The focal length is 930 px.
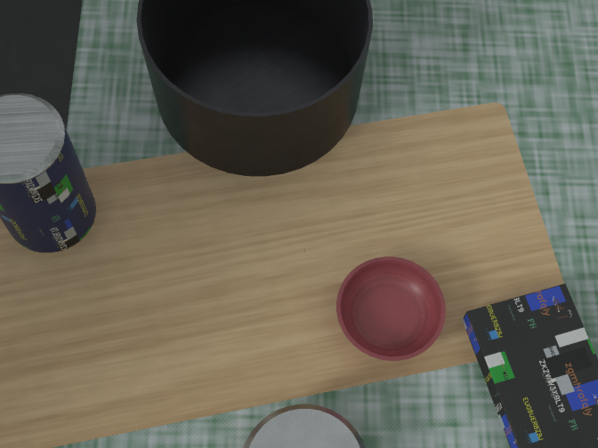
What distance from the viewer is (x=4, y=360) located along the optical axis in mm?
659

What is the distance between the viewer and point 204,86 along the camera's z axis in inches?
29.57

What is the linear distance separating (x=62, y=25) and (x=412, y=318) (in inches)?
55.69

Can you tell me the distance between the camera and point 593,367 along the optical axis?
64.4cm

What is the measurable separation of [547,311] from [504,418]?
0.084 m

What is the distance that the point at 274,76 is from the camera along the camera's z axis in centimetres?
75.7

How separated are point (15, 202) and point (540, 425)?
38.1cm

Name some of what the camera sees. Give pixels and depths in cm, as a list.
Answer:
- can (28, 171): 58.5 cm
- bowl (391, 308): 67.7 cm

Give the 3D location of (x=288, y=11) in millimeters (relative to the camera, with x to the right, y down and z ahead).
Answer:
(-9, -180, 784)

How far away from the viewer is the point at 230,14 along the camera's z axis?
78.1cm

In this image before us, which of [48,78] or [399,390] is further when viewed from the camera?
[48,78]

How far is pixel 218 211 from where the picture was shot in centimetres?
71.0

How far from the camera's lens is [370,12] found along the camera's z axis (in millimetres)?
674

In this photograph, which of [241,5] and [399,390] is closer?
[399,390]

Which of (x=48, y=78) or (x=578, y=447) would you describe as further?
(x=48, y=78)

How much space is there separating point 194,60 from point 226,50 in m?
0.028

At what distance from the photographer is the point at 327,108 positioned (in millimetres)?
661

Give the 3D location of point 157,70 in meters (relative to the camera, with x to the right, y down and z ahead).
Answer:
(-0.098, -0.107, 0.649)
